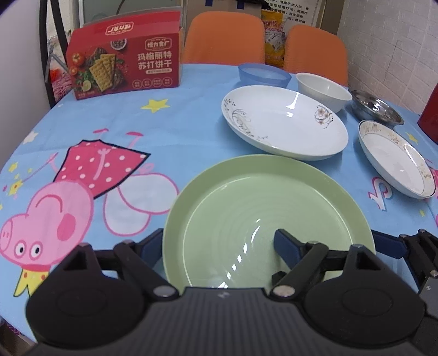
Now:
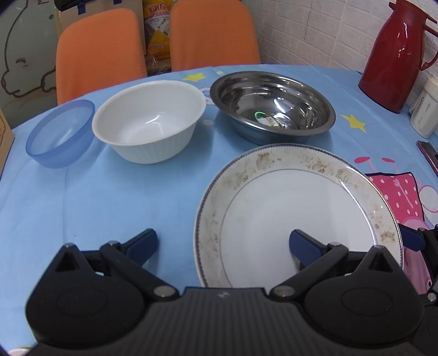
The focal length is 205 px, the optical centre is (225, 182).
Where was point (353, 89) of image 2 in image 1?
[413, 123]
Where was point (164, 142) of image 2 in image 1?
[339, 102]
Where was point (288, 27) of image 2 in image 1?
[372, 69]
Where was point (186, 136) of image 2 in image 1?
[343, 106]
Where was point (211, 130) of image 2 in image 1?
[344, 112]
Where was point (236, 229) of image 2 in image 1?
[367, 147]
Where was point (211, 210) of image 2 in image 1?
[361, 133]
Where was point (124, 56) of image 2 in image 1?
[250, 54]
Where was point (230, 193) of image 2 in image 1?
[364, 132]
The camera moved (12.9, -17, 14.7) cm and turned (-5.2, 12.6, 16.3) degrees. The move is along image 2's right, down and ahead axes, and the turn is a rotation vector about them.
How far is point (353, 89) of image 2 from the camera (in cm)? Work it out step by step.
Same point in image 1: (413, 123)
Lens distortion: too large to triangulate
Depth ≈ 37.7 cm
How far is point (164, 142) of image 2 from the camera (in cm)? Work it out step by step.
Same point in image 1: (339, 102)
Lens distortion: too large to triangulate
Depth ≈ 15.9 cm
